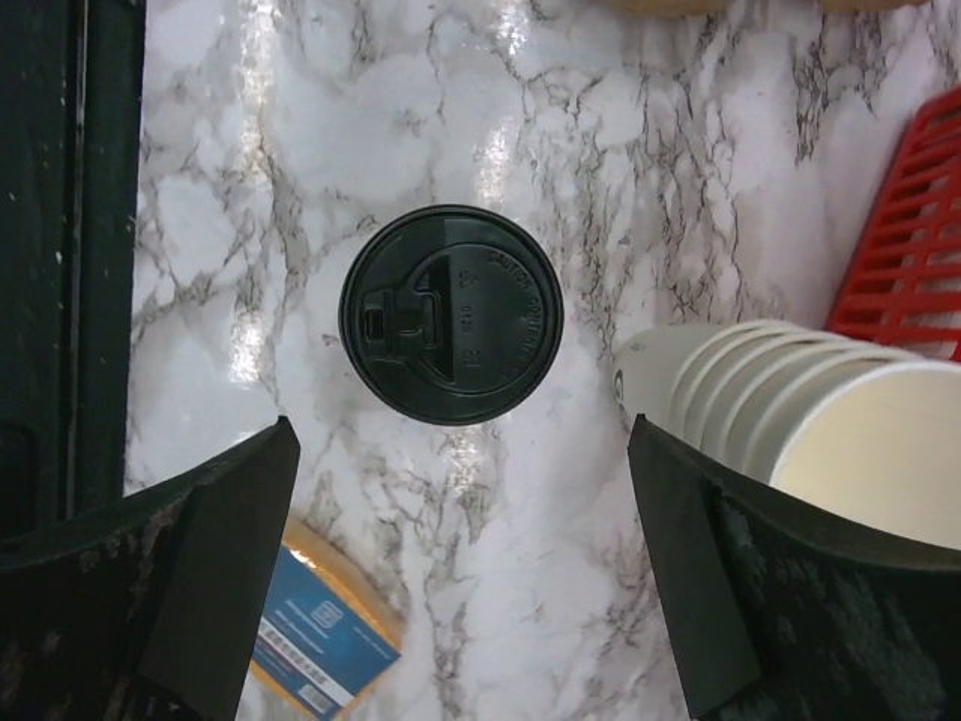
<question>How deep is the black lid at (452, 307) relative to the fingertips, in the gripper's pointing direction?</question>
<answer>8.4 centimeters</answer>
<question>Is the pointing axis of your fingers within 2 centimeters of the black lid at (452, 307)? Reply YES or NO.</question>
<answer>NO</answer>
